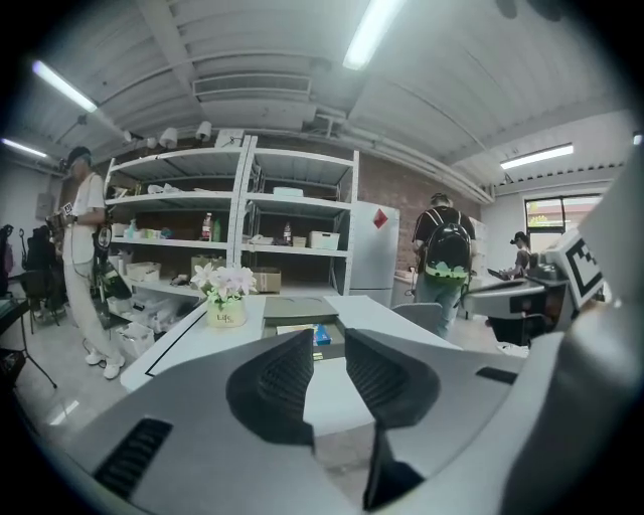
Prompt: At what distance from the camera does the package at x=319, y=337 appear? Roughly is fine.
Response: It's about 37 centimeters away.

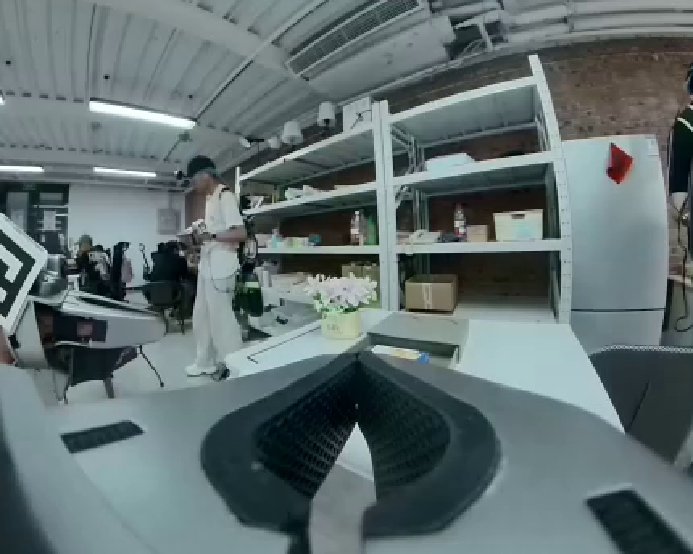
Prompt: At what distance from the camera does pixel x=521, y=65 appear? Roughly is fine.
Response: It's about 118 centimeters away.

